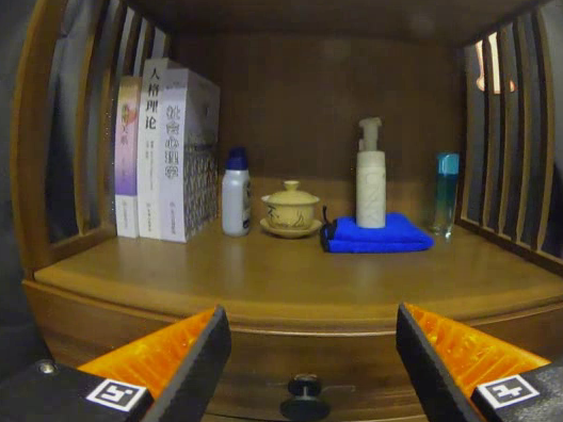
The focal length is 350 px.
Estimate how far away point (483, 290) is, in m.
0.285
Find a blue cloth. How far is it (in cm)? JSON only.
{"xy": [349, 239], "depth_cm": 42.9}
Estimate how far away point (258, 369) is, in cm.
23.2
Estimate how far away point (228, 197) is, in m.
0.455
